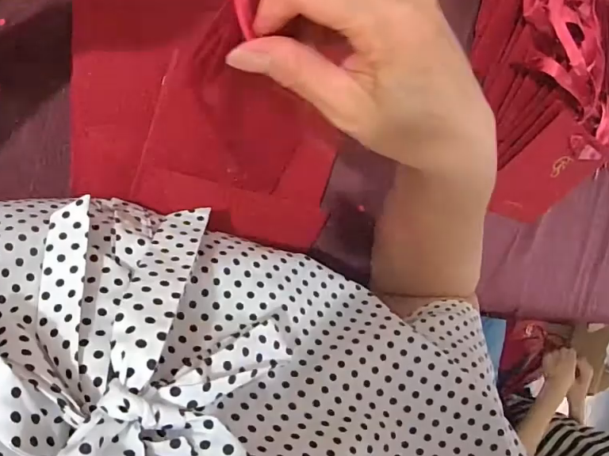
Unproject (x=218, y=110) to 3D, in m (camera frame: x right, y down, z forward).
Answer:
(-0.053, -0.074, 0.294)

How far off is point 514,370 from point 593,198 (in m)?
0.47

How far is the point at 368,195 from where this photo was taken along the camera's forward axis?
39.9 cm

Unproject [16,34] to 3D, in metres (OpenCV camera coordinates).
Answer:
(-0.172, -0.114, 0.239)

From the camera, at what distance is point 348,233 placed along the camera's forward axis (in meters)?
0.40

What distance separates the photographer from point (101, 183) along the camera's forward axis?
0.907ft

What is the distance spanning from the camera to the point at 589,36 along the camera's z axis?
1.423 feet

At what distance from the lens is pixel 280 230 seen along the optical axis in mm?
339

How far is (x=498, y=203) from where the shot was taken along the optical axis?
1.621ft

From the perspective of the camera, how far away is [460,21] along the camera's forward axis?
17.50 inches

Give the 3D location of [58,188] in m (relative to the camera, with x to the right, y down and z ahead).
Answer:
(-0.150, -0.021, 0.272)

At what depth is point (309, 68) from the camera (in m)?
0.19

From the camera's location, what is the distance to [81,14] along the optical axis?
0.25 meters
